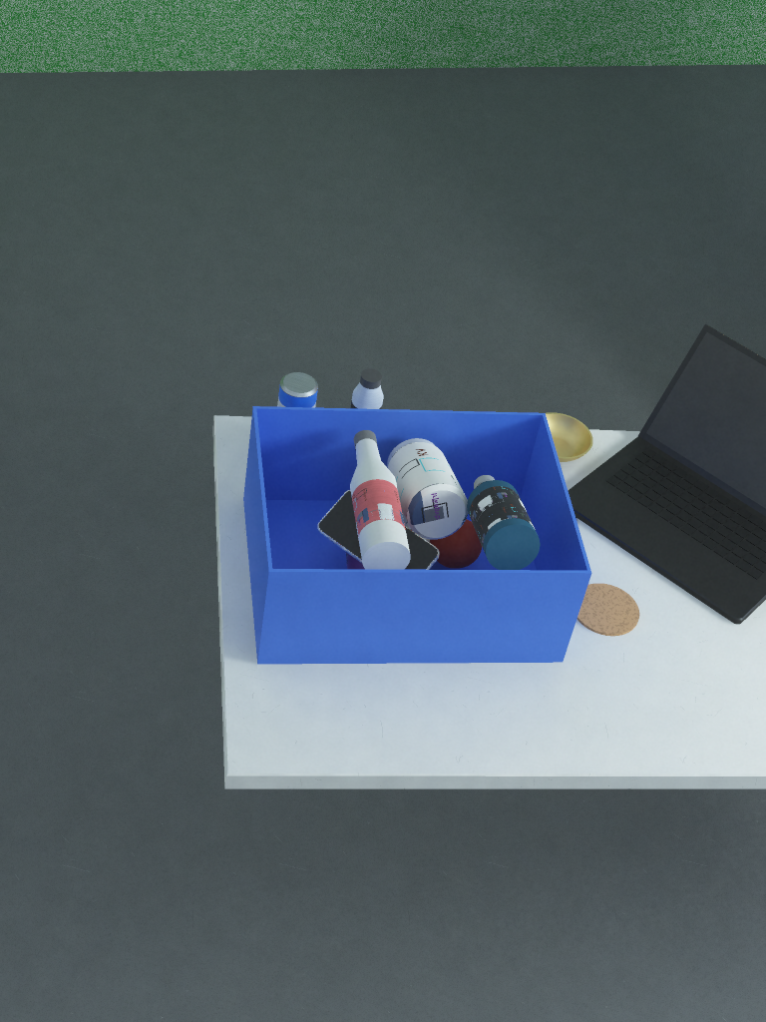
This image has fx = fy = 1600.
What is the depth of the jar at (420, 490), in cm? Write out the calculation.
True size: about 7.6 cm
Edge pixels: (400, 501), (453, 475)
Size in pixels = sqrt((453 - 400)^2 + (501 - 475)^2) = 59 px
Depth = focal length * true size / size in pixels = 1600 * 7.6 / 59 = 206.1 cm
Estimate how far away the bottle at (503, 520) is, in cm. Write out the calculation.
True size: about 6.7 cm
Edge pixels: (476, 533), (525, 511)
Size in pixels = sqrt((525 - 476)^2 + (533 - 511)^2) = 54 px
Depth = focal length * true size / size in pixels = 1600 * 6.7 / 54 = 198.5 cm
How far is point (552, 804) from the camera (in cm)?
283.7
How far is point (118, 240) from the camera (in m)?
3.874
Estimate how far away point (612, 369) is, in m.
3.770
